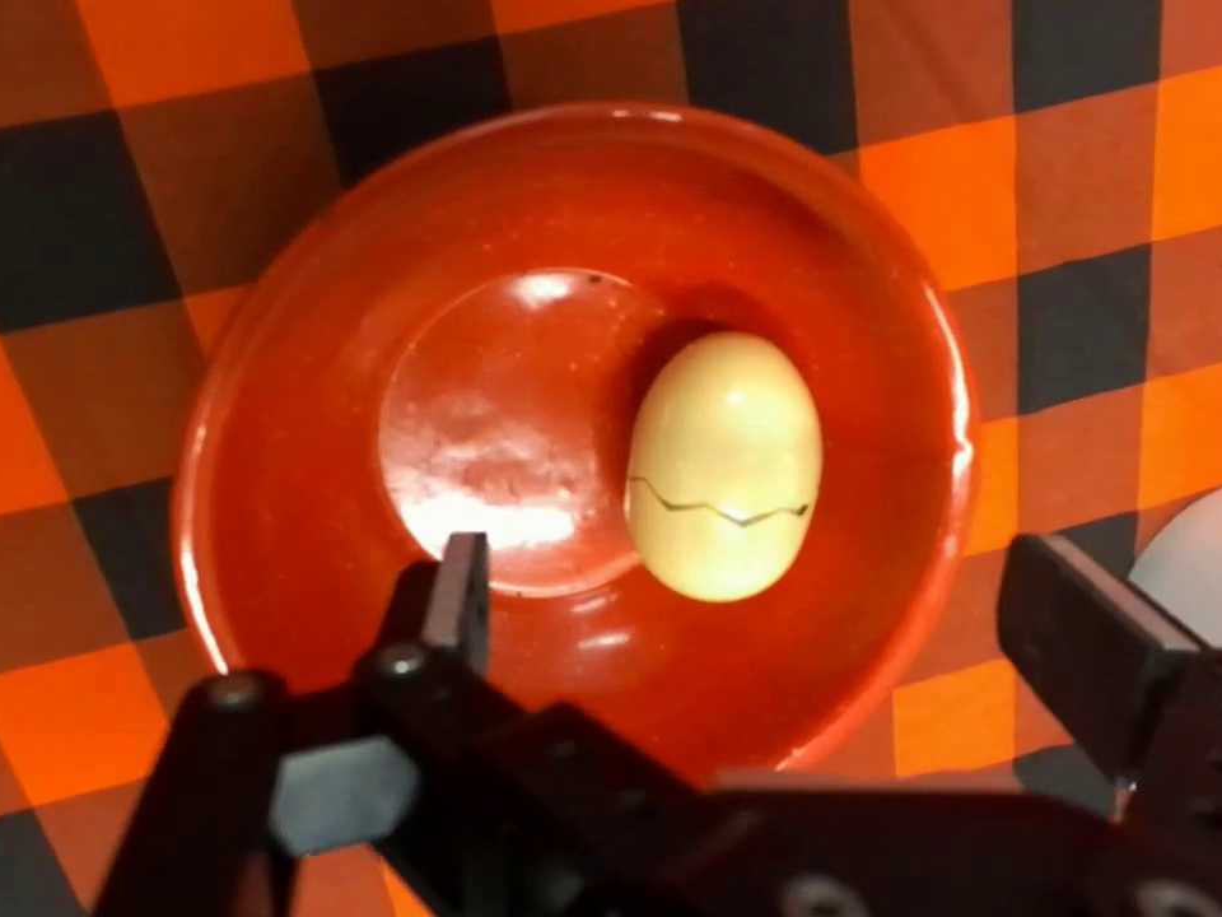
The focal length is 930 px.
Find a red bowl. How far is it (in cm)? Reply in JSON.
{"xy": [297, 447], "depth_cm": 20.9}
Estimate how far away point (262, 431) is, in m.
0.19
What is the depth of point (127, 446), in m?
0.22
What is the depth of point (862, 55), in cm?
21.9
